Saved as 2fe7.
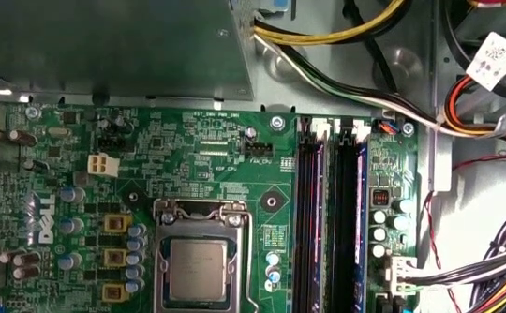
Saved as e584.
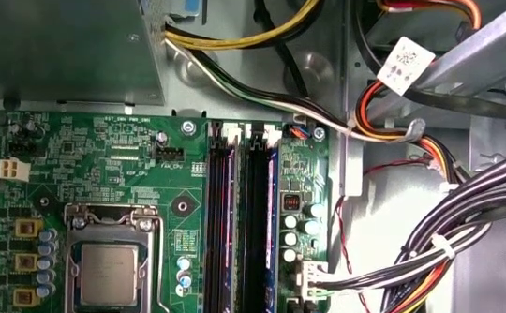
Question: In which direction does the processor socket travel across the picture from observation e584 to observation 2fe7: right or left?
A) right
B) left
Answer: A

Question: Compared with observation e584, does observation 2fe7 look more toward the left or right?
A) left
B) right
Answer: A

